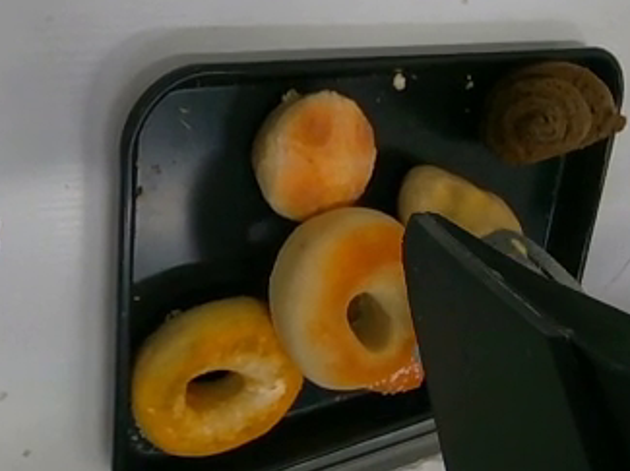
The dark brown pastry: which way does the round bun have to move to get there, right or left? Right.
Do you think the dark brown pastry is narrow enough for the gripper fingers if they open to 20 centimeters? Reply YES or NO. YES.
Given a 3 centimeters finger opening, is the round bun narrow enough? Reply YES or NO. NO.
